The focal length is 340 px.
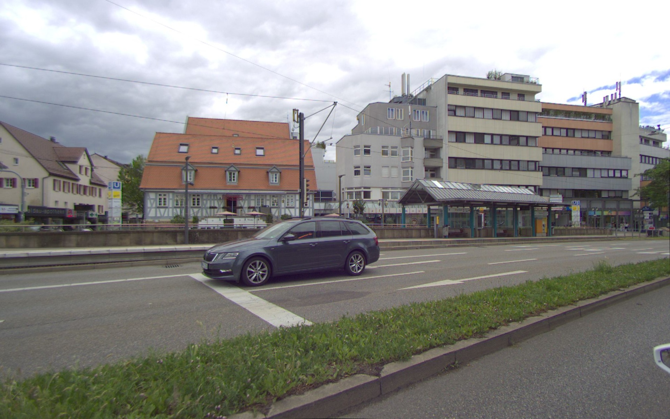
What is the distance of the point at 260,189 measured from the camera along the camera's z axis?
3794 cm

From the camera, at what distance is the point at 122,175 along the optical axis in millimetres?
39589

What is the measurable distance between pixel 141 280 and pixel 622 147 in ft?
281

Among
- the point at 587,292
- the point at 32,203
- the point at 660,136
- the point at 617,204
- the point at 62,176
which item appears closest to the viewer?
the point at 587,292

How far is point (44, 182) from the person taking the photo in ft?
143

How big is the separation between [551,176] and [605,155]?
1320 centimetres

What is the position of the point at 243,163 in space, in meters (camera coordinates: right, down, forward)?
(-10.84, -5.38, 39.49)

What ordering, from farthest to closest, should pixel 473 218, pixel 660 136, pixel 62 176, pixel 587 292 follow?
pixel 660 136, pixel 62 176, pixel 473 218, pixel 587 292

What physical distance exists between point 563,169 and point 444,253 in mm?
62345

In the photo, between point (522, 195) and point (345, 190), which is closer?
point (522, 195)

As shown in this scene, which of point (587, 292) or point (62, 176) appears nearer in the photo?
point (587, 292)

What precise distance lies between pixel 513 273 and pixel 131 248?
14380mm

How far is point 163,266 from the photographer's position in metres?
11.2

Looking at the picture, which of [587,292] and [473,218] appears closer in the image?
[587,292]

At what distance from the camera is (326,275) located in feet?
29.1

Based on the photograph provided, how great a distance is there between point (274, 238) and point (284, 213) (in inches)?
1129

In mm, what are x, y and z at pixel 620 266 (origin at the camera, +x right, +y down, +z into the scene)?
(6955, 1297, 8431)

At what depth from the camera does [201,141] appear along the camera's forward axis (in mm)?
41284

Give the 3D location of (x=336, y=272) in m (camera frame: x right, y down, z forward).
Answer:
(-0.04, 1.55, 9.21)

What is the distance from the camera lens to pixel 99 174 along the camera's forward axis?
227ft

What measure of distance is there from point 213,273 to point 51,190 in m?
51.4

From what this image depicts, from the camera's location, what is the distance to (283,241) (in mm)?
7684

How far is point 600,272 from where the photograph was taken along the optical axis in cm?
750
